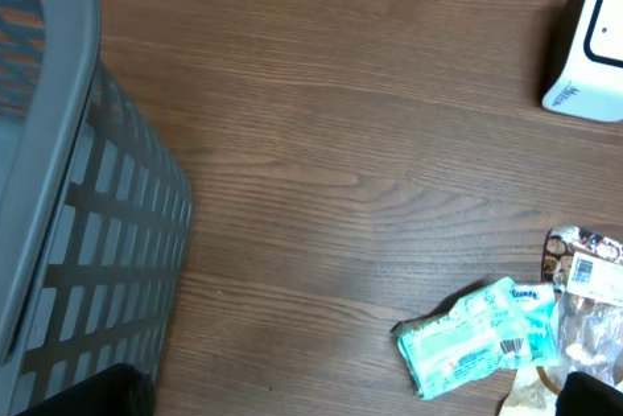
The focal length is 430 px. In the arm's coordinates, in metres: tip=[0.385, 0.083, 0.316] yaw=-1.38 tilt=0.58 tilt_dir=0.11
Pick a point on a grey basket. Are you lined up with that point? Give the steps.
Grey basket: pixel (61, 189)
Spot straight below the gripper: (334, 313)
Offset right in the image ≈ -0.104 m
Offset up in the image ≈ 0.059 m
Image right, in the arm's axes = (cos(yaw), sin(yaw)) = (cos(-1.38), sin(-1.38)) = (0.190, -0.982)
Image up, in the arm's axes = (-sin(yaw), cos(yaw)) = (0.982, 0.190)
Move = offset right * image right + offset up * image up = -0.104 * (0.190, -0.982) + 0.059 * (0.982, 0.190) = (0.038, 0.113) m
Target = tip + move = (0.385, 0.083) + (0.038, 0.113) = (0.423, 0.196) m
Distance to move = sqrt(0.038^2 + 0.113^2) = 0.119 m
Lined up (within 0.02 m)? 0.119 >= 0.02, so no
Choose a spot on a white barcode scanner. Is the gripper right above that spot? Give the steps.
White barcode scanner: pixel (615, 38)
Spot straight below the gripper: (334, 313)
Offset right in the image ≈ 0.246 m
Offset up in the image ≈ 0.244 m
Image right, in the arm's axes = (cos(yaw), sin(yaw)) = (cos(-1.38), sin(-1.38)) = (0.190, -0.982)
Image up, in the arm's axes = (-sin(yaw), cos(yaw)) = (0.982, 0.190)
Move = offset right * image right + offset up * image up = 0.246 * (0.190, -0.982) + 0.244 * (0.982, 0.190) = (0.286, -0.195) m
Target = tip + move = (0.385, 0.083) + (0.286, -0.195) = (0.671, -0.112) m
Distance to move = sqrt(0.286^2 + (-0.195)^2) = 0.346 m
Lined up (within 0.02 m)? 0.346 >= 0.02, so no
